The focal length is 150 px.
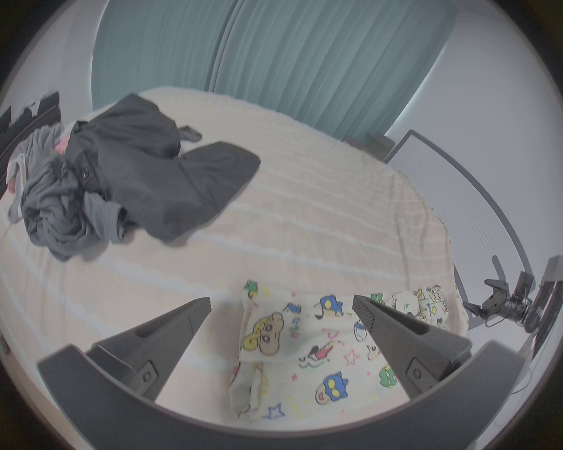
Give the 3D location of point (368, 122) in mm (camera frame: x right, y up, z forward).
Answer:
(906, 1070, 1260)

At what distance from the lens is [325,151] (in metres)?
0.702

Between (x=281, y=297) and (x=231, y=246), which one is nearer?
(x=281, y=297)

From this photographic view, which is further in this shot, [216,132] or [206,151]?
[216,132]

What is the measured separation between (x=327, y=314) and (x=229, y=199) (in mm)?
233

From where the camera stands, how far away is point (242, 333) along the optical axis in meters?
0.136

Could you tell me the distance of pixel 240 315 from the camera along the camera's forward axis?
160 mm

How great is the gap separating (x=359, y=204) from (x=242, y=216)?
0.378m

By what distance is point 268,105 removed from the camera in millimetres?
1137

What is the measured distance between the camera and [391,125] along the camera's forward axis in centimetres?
121.4

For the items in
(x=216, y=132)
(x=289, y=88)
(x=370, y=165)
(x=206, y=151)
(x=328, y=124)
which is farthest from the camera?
(x=328, y=124)

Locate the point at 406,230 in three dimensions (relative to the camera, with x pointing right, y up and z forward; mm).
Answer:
(488, -21, 487)

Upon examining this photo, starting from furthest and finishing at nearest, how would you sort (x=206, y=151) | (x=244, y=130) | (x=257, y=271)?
(x=244, y=130), (x=206, y=151), (x=257, y=271)

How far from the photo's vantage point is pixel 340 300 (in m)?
0.218

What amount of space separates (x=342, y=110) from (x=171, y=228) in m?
1.636

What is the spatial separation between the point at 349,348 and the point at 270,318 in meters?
0.125

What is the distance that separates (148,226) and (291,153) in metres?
0.476

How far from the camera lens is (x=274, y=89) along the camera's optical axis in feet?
3.388

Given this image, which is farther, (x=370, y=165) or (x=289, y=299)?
(x=370, y=165)

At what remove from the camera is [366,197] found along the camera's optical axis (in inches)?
20.58

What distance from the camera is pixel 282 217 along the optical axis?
28.4 cm

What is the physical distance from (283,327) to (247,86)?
1.582 m

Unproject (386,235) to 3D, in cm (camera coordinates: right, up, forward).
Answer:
(32.7, -3.1, 41.4)
